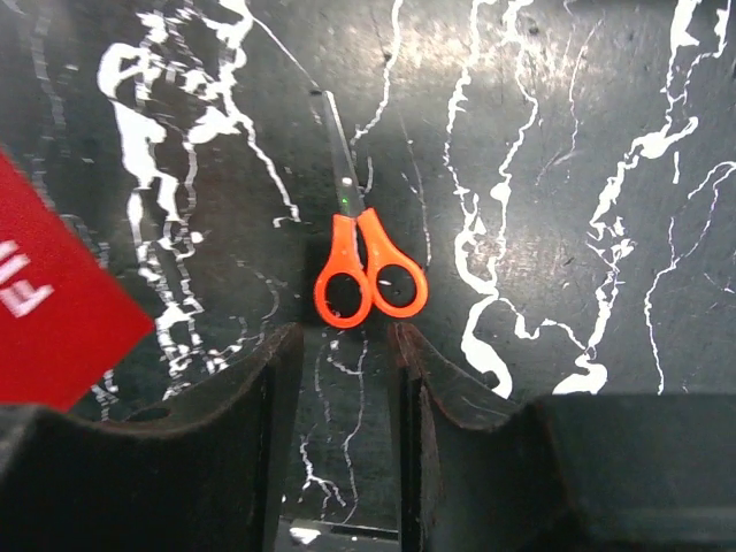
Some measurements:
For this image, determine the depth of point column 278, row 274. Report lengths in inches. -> I'd estimate 7.4 in.
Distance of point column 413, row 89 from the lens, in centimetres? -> Its depth is about 16.2 cm.
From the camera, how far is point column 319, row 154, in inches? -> Maybe 6.8 in.
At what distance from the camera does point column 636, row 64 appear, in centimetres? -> Close to 15.5 cm.
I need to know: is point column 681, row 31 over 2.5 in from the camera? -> yes
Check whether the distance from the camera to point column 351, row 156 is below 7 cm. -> no
